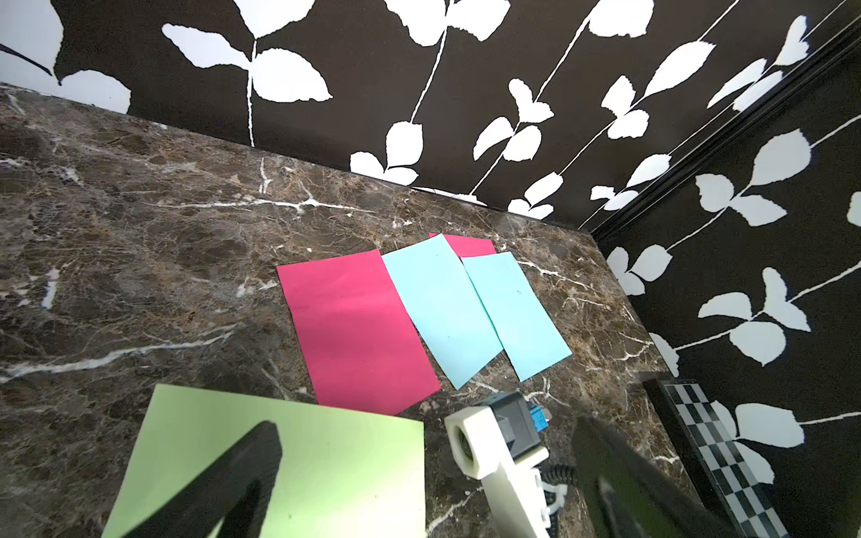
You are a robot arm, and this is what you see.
Operator: Is my hand nearer to the large pale blue paper sheet located at (x=441, y=299) or to the light green paper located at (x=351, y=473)?
a: the large pale blue paper sheet b: the light green paper
Robot: b
Operator: If the end effector travels 14 centimetres straight along where it's pointed, does it stop short of the magenta sheet located at (x=366, y=357)?
a: Yes b: No
Robot: a
Operator: I'm aiming for the magenta sheet located at (x=366, y=357): left or right from here?
a: right b: left
Robot: b
